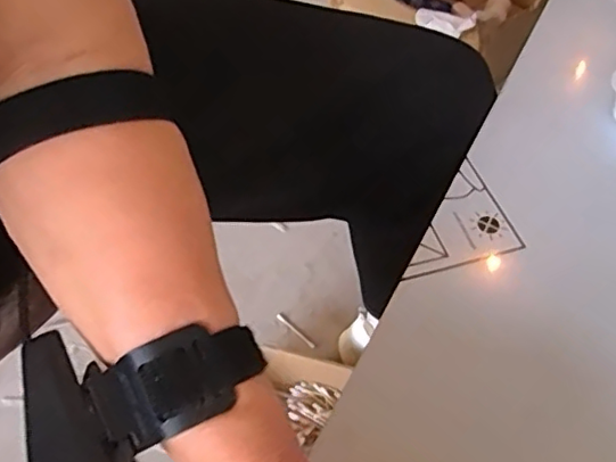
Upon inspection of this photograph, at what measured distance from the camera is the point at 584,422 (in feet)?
1.04

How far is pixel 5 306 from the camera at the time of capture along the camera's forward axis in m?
0.41

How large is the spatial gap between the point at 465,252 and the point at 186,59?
0.791 feet

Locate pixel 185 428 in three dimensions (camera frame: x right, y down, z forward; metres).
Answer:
(-0.044, 0.072, 0.239)

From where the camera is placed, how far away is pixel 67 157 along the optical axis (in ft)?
0.82

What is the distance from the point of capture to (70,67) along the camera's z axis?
0.25 metres

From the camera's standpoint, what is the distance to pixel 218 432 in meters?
0.24

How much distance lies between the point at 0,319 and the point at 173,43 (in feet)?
0.70

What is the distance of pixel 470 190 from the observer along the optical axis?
0.42 m

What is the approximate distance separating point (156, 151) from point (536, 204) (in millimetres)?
268

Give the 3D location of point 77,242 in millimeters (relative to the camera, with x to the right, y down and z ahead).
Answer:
(-85, 5, 250)

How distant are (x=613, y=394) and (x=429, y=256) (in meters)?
0.13

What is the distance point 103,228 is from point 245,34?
0.25 m

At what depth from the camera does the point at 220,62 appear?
1.550ft

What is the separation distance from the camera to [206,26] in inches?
18.03

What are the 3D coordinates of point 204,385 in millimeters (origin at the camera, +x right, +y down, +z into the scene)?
(-38, 57, 241)

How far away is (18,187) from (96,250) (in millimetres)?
40

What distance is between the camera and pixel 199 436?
0.784 feet
